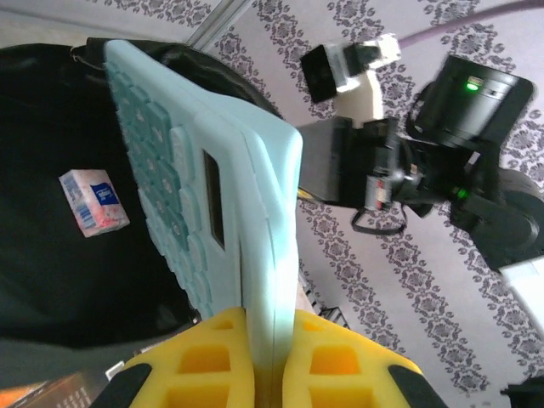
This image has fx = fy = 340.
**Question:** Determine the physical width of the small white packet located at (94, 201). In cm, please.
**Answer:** 5.0 cm

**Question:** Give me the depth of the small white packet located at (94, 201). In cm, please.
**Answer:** 37.5 cm

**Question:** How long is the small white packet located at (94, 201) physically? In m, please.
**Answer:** 0.077 m

